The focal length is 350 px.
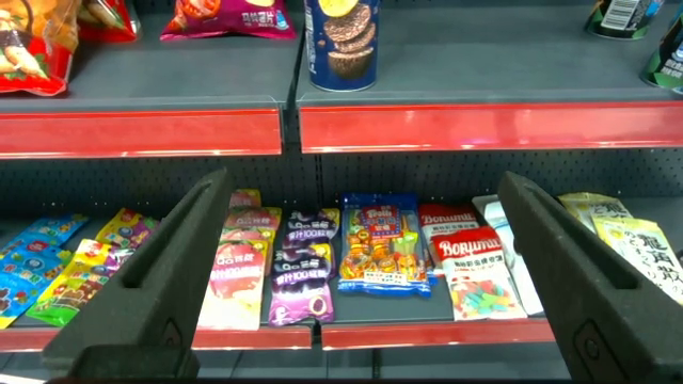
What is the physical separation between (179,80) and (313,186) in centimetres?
43.4

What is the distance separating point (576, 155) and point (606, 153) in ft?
0.21

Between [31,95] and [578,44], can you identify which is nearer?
[31,95]

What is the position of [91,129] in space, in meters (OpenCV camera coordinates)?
(-0.225, -0.061, 0.312)

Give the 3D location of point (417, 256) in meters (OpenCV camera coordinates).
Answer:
(0.141, 0.110, 0.651)

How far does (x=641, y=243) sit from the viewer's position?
69.3 centimetres

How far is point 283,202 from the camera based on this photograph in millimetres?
772

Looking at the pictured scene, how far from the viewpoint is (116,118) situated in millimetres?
307

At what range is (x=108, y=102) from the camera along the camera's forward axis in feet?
1.01

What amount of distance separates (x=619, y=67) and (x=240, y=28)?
1.374 ft

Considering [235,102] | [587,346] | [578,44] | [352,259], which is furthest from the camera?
[352,259]

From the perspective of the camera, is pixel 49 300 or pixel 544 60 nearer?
pixel 544 60

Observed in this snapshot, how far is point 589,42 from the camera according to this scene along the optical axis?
16.47 inches

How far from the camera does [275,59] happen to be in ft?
1.25

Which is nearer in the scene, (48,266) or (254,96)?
(254,96)

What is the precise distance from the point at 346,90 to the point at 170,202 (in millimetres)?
639

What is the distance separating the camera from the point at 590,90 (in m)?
0.31

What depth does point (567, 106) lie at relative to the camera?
29.8cm

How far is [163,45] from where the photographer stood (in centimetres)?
42.6

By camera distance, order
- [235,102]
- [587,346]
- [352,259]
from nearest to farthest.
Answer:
[587,346] < [235,102] < [352,259]

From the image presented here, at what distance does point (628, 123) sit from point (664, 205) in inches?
26.63

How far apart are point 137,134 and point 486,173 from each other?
2.204 ft

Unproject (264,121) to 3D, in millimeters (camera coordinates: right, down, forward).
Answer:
(-67, -66, 301)
